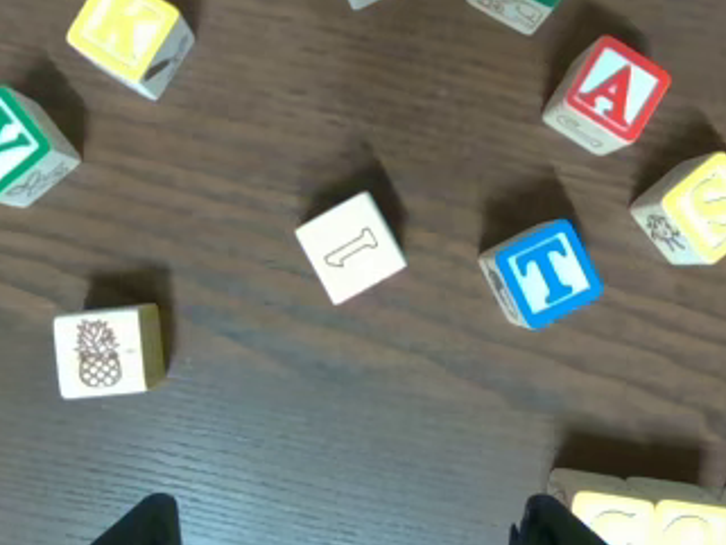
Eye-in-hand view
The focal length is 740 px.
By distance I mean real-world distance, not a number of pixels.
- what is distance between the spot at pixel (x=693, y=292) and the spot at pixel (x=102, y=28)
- ~24.4 cm
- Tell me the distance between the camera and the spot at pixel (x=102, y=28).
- ~25.4 cm
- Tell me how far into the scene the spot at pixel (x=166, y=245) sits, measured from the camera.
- ~28.6 cm
